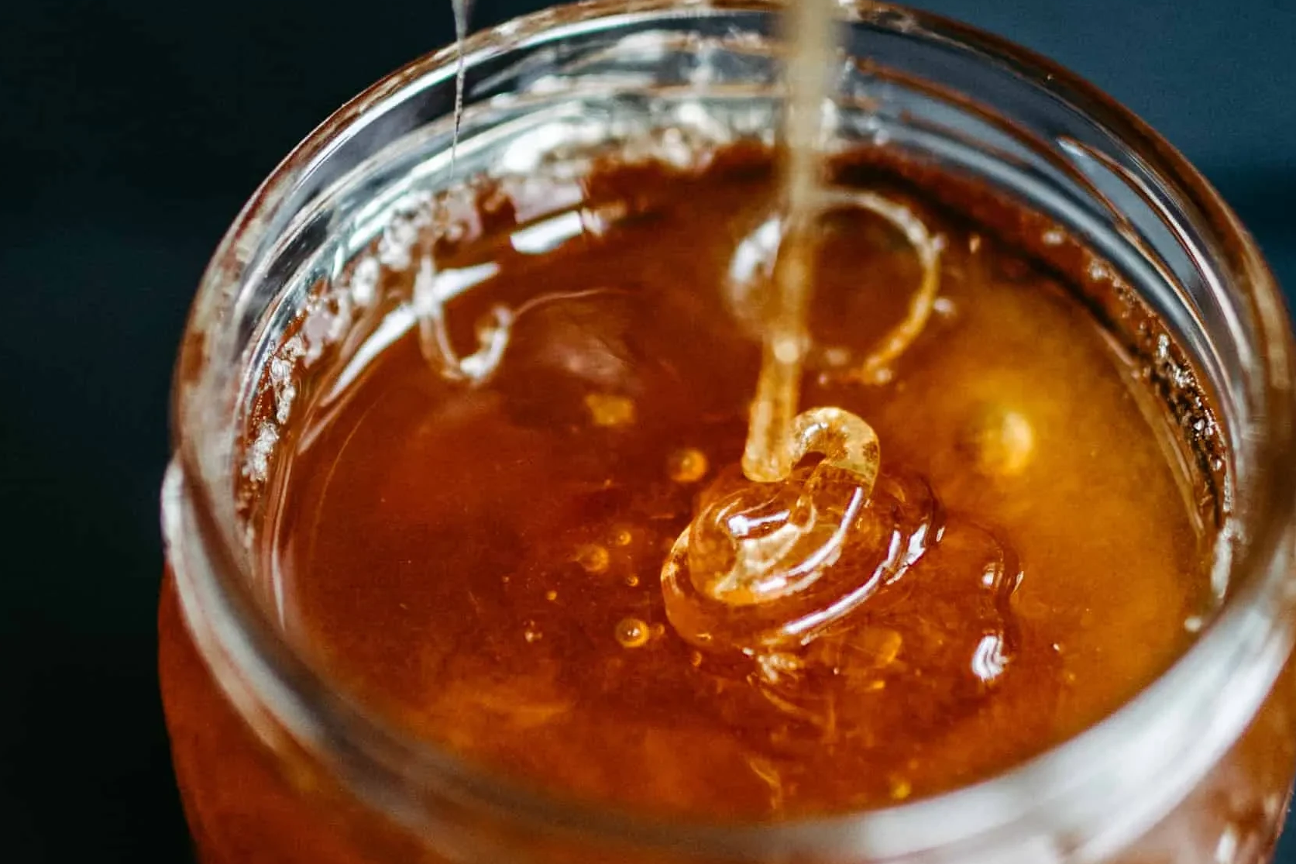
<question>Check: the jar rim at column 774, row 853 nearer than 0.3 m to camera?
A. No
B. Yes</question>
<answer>B</answer>
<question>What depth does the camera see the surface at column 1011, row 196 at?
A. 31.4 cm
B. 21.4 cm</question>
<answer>A</answer>
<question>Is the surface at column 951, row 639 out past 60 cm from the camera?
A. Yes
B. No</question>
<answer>B</answer>
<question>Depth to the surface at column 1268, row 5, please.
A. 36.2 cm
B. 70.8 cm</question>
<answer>A</answer>
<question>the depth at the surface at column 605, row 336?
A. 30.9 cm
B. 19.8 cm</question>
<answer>A</answer>
